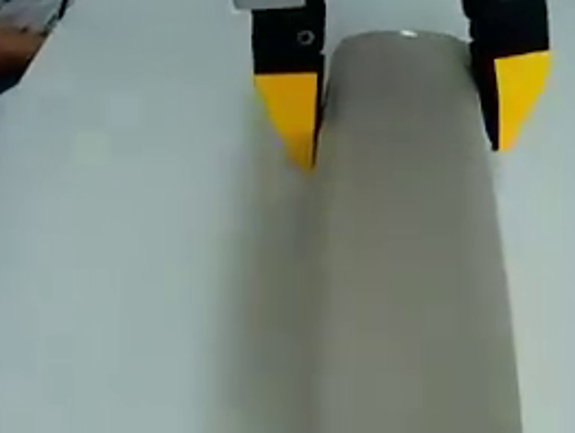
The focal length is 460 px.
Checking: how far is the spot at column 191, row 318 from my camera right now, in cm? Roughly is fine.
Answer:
~16cm
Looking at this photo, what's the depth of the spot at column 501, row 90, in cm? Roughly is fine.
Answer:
~15cm
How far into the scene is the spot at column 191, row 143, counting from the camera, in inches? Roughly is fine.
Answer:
~8in
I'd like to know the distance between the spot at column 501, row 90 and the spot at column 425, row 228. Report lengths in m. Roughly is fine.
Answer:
~0.07m
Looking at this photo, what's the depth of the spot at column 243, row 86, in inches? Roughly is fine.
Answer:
~9in
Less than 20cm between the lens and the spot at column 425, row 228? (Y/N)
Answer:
Y
